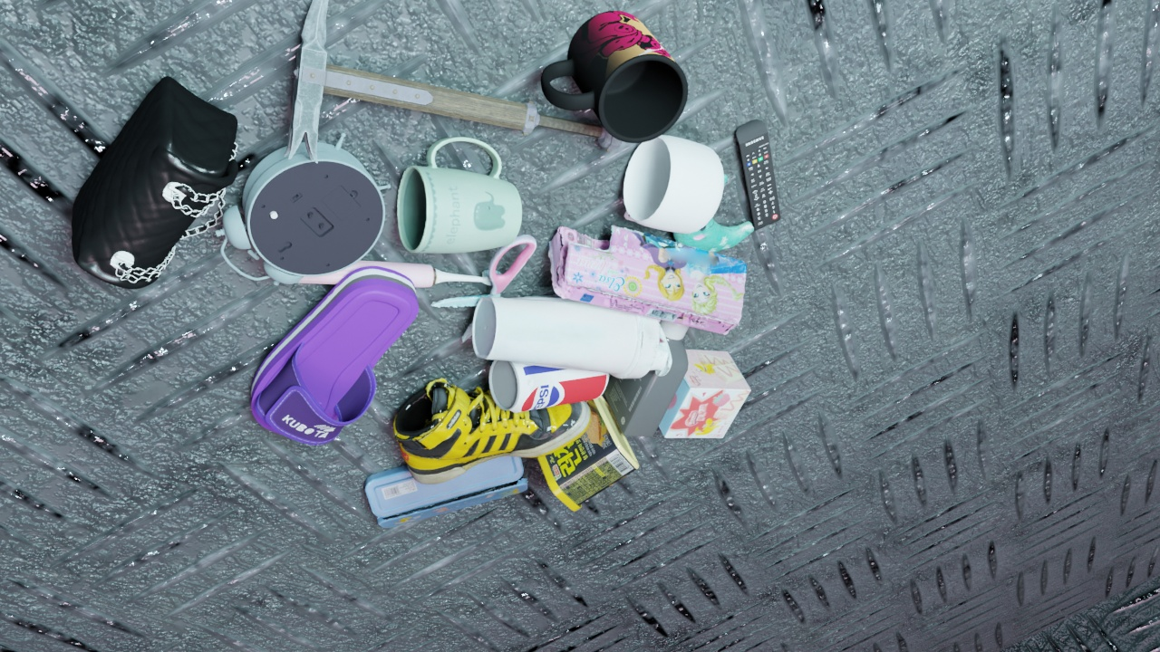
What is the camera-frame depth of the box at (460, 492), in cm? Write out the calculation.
Edge pixels: (369, 503), (523, 463)
True span across the view ~ 21.4 cm
Span in the image = sqrt((523 - 369)**2 + (503 - 463)**2) = 159 px
Focal length ~ 830 px
Distance from the camera = focal length * true span / span in the image = 830 * 21.4 / 159 = 111.7 cm
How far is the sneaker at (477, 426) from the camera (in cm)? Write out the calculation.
Edge pixels: (400, 453), (588, 404)
True span across the view ~ 23.4 cm
Span in the image = sqrt((588 - 400)**2 + (453 - 404)**2) = 194 px
Distance from the camera = focal length * true span / span in the image = 830 * 23.4 / 194 = 100.1 cm
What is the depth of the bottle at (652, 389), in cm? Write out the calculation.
Edge pixels: (682, 325), (625, 436)
True span across the view ~ 15.5 cm
Span in the image = sqrt((682 - 625)**2 + (436 - 325)**2) = 125 px
Distance from the camera = focal length * true span / span in the image = 830 * 15.5 / 125 = 102.9 cm
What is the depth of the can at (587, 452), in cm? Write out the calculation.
Edge pixels: (548, 486), (623, 433)
True span across the view ~ 11.7 cm
Span in the image = sqrt((623 - 548)**2 + (486 - 433)**2) = 92 px
Distance from the camera = focal length * true span / span in the image = 830 * 11.7 / 92 = 105.6 cm
